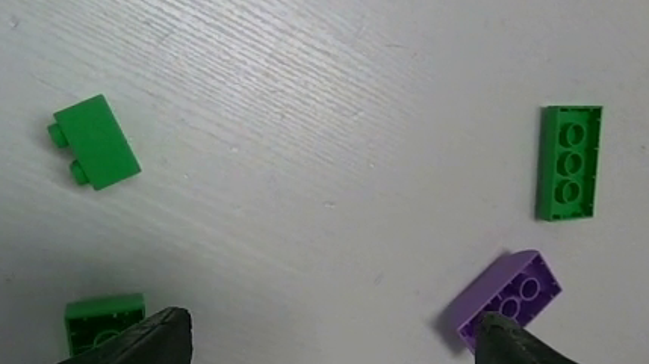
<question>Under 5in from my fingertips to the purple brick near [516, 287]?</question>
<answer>No</answer>
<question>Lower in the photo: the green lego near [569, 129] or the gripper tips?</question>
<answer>The gripper tips</answer>
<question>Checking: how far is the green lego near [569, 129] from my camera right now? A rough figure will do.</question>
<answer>Roughly 13in</answer>
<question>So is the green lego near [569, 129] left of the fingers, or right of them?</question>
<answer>Right</answer>
